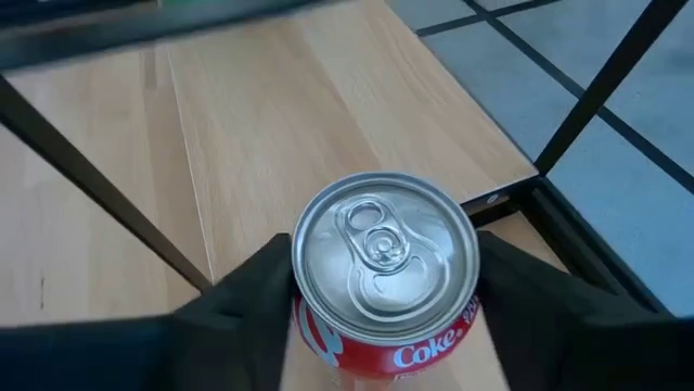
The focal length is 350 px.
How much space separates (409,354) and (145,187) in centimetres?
23.6

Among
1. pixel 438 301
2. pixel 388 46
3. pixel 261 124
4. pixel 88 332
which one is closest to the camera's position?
pixel 88 332

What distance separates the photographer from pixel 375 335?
3.70 inches

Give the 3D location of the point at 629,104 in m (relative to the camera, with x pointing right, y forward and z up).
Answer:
(1.254, 1.542, 0.398)

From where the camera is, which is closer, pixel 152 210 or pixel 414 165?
pixel 414 165

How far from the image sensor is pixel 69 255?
0.229 m

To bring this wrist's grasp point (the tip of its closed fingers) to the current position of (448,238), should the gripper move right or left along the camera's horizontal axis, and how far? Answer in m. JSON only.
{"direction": "right", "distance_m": 0.019}

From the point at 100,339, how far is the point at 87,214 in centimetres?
26.4

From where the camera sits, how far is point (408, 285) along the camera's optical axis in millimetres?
97

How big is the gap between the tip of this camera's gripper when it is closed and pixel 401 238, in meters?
0.010

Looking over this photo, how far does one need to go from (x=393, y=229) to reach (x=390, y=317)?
0.082 feet

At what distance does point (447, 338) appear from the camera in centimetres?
10.0

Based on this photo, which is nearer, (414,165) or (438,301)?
(438,301)

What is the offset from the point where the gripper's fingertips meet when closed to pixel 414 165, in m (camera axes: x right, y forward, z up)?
(0.031, 0.104, 0.036)

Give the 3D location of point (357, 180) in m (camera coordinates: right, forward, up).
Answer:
(0.003, 0.114, 0.005)

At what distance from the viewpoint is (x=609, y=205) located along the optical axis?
49.81 inches

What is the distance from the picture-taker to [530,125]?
149.3 cm

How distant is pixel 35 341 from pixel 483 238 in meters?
0.099

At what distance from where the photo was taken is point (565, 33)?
1.868 meters

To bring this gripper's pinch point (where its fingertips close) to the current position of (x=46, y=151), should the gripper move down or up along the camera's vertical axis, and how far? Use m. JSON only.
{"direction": "up", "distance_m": 0.029}

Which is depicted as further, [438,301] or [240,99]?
[240,99]

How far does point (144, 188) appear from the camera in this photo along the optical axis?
259 millimetres

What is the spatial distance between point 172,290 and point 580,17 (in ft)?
8.098

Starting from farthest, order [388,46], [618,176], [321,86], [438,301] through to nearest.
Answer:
[618,176], [388,46], [321,86], [438,301]

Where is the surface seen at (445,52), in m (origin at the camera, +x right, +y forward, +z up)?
(0.498, 1.771, 0.718)

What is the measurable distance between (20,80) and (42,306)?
0.240 meters

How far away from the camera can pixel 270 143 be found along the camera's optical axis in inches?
8.80
